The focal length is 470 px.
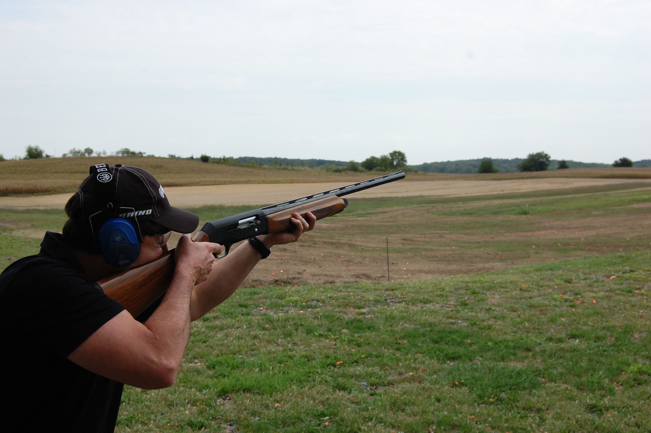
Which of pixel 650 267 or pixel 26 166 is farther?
pixel 26 166

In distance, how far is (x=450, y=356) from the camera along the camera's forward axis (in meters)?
6.17

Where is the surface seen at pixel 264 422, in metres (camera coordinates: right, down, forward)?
(-0.57, 1.92, 4.42)

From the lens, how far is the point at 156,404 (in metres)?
4.73

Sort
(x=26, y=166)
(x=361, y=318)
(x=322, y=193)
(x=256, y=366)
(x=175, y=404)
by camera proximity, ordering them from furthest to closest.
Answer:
(x=26, y=166), (x=361, y=318), (x=256, y=366), (x=175, y=404), (x=322, y=193)

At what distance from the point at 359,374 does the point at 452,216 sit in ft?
84.0

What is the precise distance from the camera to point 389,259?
1625 cm

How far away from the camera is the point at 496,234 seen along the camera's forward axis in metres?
22.8

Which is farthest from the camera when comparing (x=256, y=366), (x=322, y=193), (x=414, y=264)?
(x=414, y=264)

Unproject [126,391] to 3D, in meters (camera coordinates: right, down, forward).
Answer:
(-2.10, 1.84, 5.00)

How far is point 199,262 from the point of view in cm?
228

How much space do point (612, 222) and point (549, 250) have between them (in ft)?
28.5

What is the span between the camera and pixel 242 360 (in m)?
5.83

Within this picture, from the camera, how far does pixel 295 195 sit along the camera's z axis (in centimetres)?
3844

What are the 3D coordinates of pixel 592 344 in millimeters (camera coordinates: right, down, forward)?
(3645, 1750, 6457)

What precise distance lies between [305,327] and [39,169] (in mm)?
59296

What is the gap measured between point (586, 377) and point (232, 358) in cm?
419

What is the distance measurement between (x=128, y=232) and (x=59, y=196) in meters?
40.9

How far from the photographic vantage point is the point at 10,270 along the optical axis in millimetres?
1803

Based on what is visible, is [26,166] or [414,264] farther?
[26,166]

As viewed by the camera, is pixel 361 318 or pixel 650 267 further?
pixel 650 267

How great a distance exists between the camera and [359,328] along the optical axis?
7160mm

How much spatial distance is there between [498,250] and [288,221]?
54.8ft
